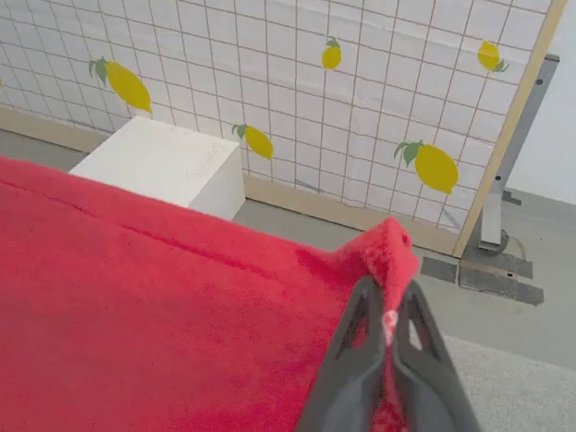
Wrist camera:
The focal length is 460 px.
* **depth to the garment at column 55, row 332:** 17 cm
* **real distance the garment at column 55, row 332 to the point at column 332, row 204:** 78 cm
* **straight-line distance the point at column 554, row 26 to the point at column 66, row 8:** 79 cm
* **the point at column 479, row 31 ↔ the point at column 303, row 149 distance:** 37 cm
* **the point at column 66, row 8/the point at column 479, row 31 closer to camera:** the point at column 479, row 31
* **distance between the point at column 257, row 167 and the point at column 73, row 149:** 46 cm
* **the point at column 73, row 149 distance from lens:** 113 cm
